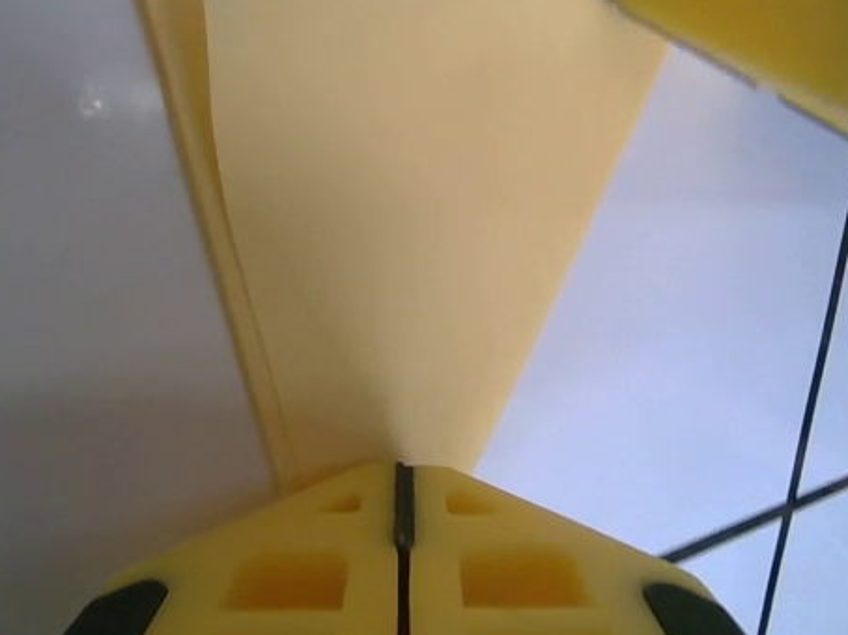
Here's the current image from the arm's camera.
Prompt: how much sideways and how much vertical for the gripper to target the yellow paper located at (391, 279)
Response: 0.2 centimeters left; 2.7 centimeters up.

Prompt: I'd like the distance from the camera to the yellow paper located at (391, 279).
Response: 9.0 centimeters.

